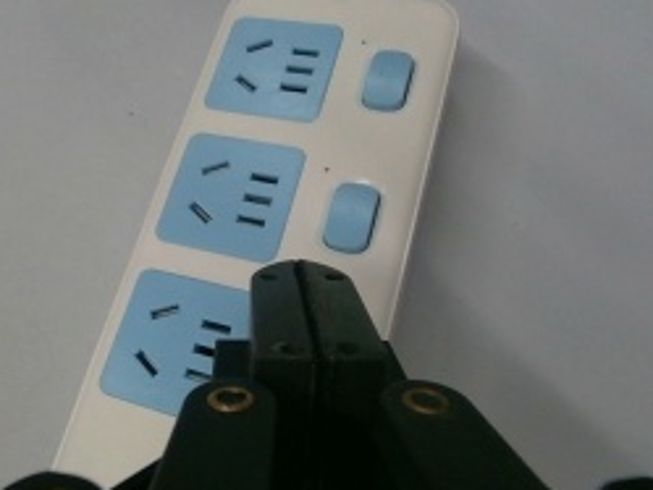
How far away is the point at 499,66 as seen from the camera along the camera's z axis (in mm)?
194

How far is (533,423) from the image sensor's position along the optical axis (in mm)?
152

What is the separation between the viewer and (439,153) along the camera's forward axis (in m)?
0.184

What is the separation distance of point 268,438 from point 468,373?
0.108 meters

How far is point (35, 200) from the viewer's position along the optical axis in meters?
0.189

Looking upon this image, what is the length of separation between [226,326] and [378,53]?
8.6cm

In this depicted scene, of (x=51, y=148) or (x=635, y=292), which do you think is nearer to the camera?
(x=635, y=292)

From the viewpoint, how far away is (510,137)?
0.184m

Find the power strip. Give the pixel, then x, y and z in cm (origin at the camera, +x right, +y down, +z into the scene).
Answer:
(279, 197), at (-1.3, -1.2, 15.0)

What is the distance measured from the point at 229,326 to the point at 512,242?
85 mm

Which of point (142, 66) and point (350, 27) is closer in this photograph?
point (350, 27)

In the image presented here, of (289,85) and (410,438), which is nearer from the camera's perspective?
(410,438)

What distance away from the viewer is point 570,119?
7.27 inches

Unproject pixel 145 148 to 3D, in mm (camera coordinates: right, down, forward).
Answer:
(-63, -34, 193)

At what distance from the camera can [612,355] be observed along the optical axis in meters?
0.158

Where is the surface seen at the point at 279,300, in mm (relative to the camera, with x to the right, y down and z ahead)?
(-7, 8, 87)

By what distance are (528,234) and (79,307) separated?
137 millimetres

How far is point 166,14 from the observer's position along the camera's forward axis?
0.216 metres
